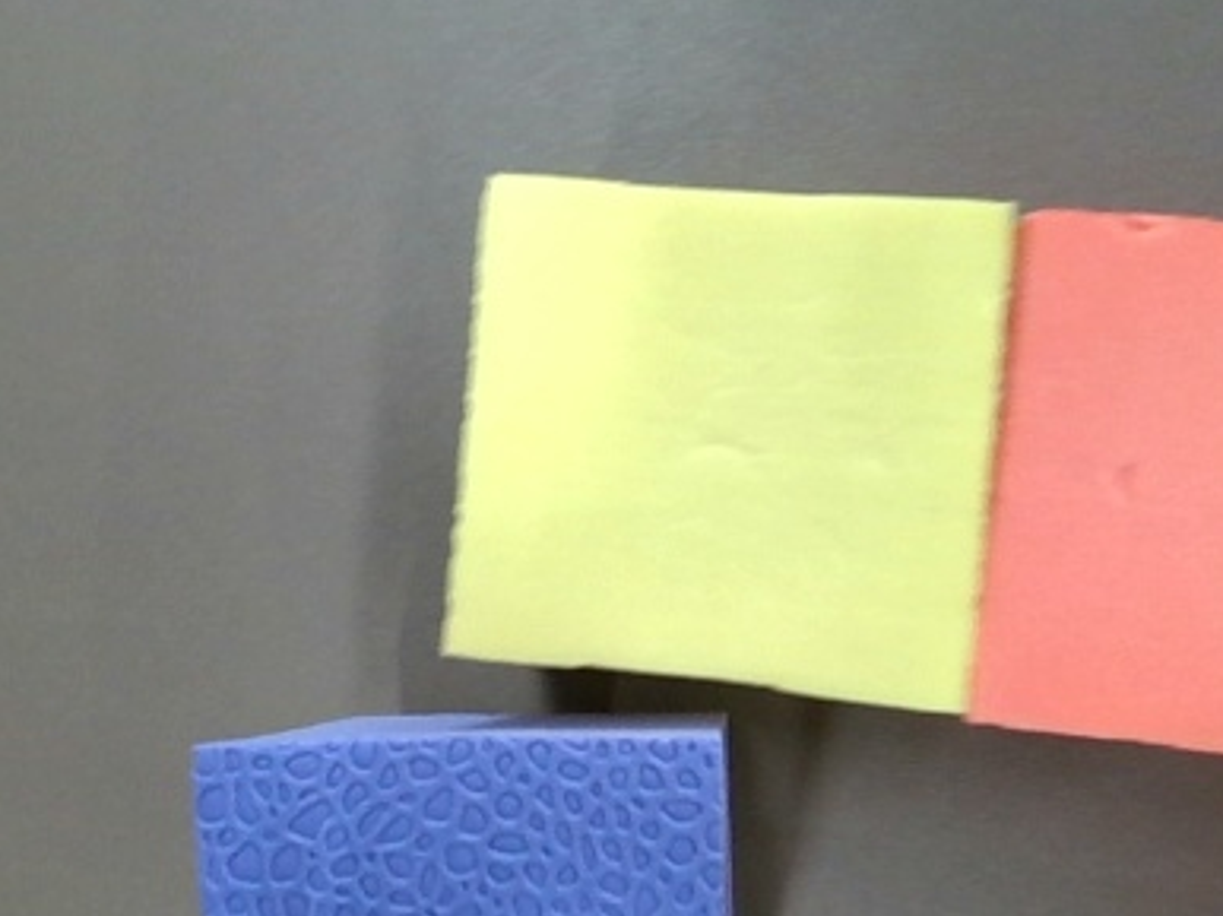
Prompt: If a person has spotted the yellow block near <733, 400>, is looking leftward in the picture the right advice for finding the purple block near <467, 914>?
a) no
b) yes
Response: b) yes

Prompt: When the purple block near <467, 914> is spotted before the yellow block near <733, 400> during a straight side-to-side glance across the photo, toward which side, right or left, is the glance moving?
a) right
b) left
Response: a) right

